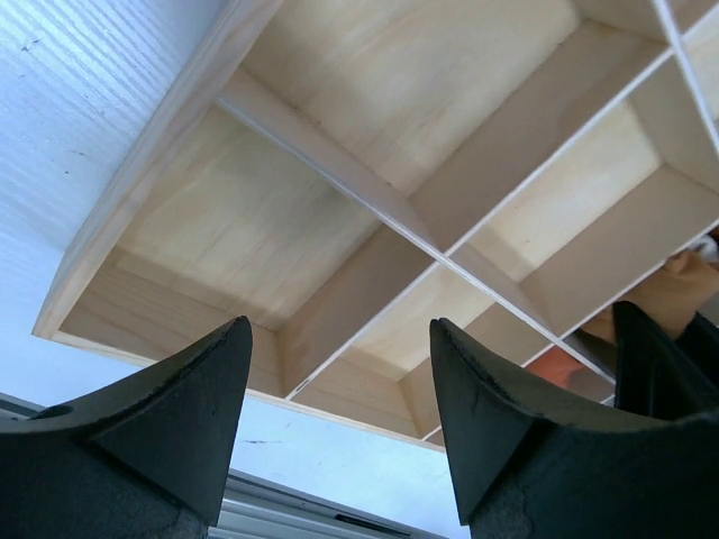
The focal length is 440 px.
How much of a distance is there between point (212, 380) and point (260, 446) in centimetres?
25.1

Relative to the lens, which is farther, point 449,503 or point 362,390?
point 449,503

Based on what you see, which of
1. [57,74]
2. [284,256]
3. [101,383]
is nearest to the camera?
[57,74]

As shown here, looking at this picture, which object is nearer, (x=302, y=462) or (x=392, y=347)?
(x=392, y=347)

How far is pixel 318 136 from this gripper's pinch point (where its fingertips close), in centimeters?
7.8

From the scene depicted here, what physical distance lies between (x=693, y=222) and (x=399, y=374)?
0.634 feet

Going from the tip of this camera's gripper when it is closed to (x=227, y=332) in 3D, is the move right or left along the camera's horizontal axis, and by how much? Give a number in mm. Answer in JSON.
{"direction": "left", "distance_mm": 32}

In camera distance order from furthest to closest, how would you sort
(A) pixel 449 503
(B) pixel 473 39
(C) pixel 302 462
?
1. (A) pixel 449 503
2. (C) pixel 302 462
3. (B) pixel 473 39

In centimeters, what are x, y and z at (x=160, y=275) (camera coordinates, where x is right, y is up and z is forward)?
(-9.6, 0.0, 21.4)

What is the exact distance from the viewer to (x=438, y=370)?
134 millimetres

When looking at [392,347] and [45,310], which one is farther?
[392,347]

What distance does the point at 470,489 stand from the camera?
9.8 centimetres

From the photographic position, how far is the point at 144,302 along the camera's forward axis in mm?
200

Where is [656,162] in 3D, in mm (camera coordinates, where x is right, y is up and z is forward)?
(166, 62, 241)

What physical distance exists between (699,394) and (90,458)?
0.269 meters

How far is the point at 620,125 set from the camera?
0.222 metres

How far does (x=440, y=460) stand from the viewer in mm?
430

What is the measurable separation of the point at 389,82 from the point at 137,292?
14.5 centimetres

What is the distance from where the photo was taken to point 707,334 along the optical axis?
9.74 inches

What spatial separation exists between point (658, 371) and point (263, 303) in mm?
224

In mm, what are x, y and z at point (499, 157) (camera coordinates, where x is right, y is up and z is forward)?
(59, 48, 182)

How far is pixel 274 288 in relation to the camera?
0.237 meters

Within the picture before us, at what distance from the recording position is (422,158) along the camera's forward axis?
0.680ft

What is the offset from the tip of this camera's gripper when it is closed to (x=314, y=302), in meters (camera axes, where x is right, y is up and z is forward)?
(-0.018, 0.002, 0.091)

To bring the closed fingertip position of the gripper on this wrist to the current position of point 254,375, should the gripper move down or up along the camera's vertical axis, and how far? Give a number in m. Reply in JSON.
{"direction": "down", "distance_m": 0.032}

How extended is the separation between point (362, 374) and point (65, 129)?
20.5 centimetres

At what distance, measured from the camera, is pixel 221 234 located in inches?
8.21
